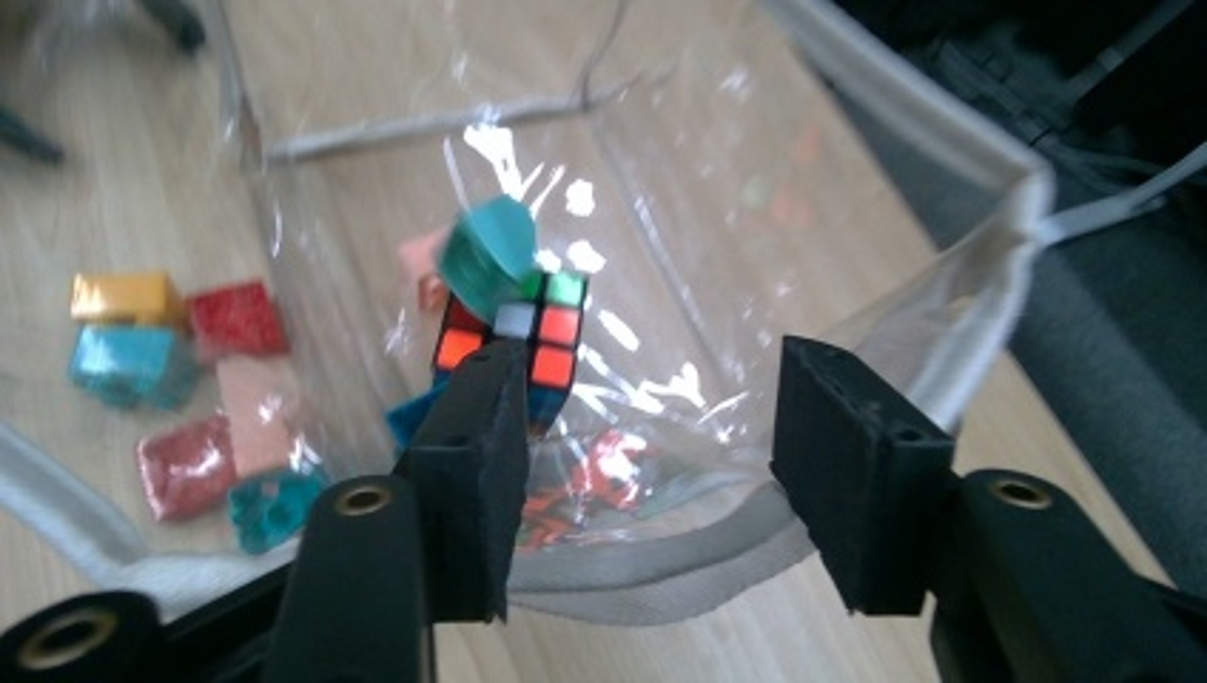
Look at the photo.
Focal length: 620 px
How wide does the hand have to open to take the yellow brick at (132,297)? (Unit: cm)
Approximately 2.0 cm
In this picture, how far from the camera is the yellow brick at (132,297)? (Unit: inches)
Approximately 9.6 in
